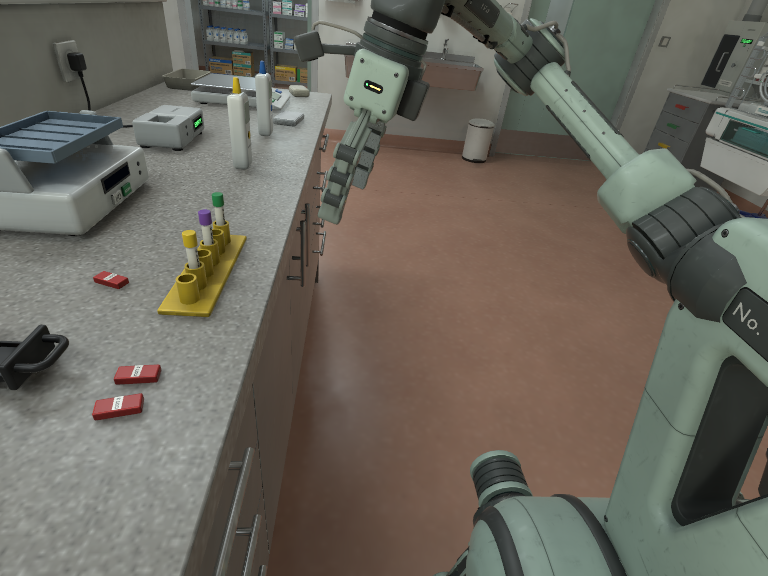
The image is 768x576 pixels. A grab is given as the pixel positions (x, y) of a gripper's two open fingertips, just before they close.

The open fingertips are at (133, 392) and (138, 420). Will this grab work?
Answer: Yes

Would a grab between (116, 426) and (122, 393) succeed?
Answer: Yes

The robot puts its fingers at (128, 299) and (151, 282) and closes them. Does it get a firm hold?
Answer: No

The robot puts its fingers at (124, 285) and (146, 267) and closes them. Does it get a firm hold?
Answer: No

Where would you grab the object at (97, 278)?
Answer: [[97, 291], [125, 273]]

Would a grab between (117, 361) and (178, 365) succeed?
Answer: No

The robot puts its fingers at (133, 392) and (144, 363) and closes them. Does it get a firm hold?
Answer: Yes

